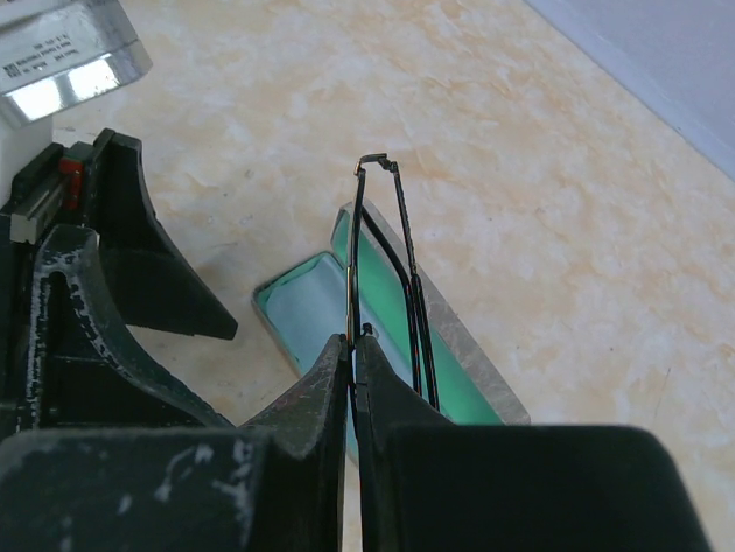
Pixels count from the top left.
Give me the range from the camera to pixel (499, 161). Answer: 0.40 m
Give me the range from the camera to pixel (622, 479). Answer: 0.03 m
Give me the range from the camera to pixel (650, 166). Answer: 0.45 m
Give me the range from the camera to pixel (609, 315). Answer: 0.38 m
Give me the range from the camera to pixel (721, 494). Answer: 0.34 m
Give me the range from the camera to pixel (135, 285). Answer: 0.24 m
